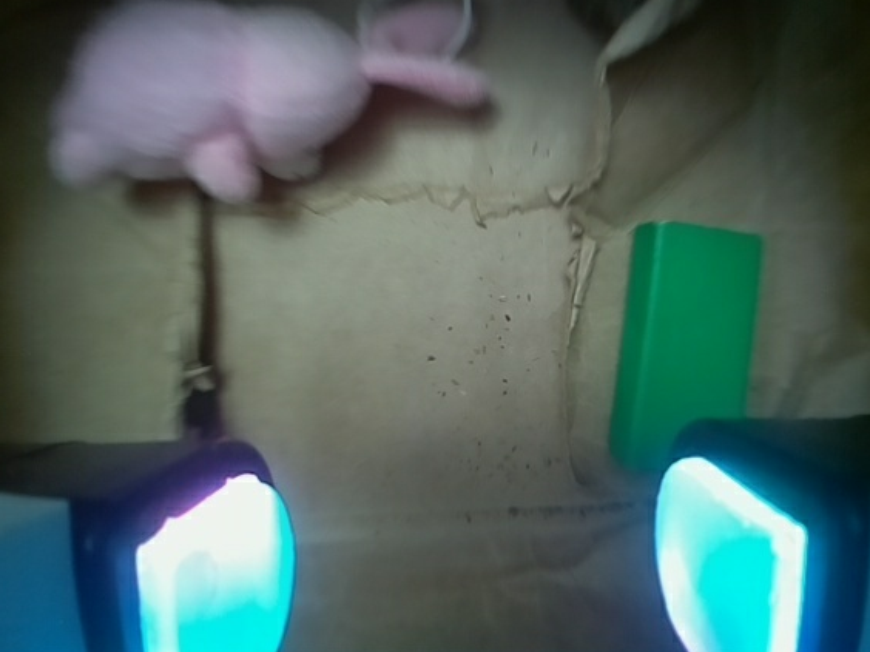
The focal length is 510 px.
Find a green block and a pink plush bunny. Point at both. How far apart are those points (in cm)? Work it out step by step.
Green block: at (688, 324), depth ≈ 13.5 cm
Pink plush bunny: at (195, 88), depth ≈ 11.7 cm
Offset across the image ≈ 13.7 cm
Depth offset = 13.5 − 11.7 = 1.8 cm
Straight-line distance = √(offset across the image² + depth offset²) = √(13.7² + 1.8²) = 13.8 cm
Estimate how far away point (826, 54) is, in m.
0.15
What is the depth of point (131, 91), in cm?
11.6
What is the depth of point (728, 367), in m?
0.14
